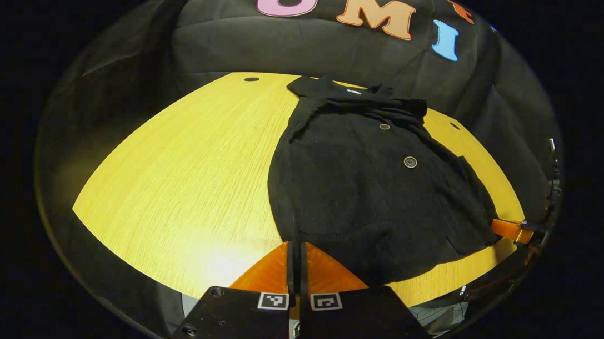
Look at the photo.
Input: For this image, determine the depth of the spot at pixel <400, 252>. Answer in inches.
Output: 5.1in.
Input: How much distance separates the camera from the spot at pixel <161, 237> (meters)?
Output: 0.118m.
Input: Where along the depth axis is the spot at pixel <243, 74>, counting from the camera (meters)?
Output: 0.527m.
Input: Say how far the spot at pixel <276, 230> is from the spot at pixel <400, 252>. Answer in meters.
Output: 0.119m.
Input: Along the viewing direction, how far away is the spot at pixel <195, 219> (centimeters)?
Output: 14.2cm.
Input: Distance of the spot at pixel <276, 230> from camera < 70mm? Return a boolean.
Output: False
